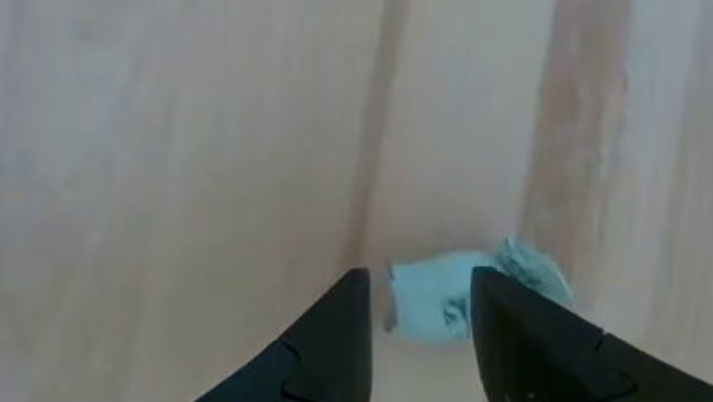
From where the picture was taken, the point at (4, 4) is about 12.4 centimetres away.
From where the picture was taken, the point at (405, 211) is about 14.6 centimetres away.
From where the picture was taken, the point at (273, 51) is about 13.7 centimetres away.
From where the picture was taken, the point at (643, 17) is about 15.8 centimetres away.
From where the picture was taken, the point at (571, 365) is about 6.6 centimetres away.
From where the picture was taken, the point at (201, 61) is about 13.3 centimetres away.
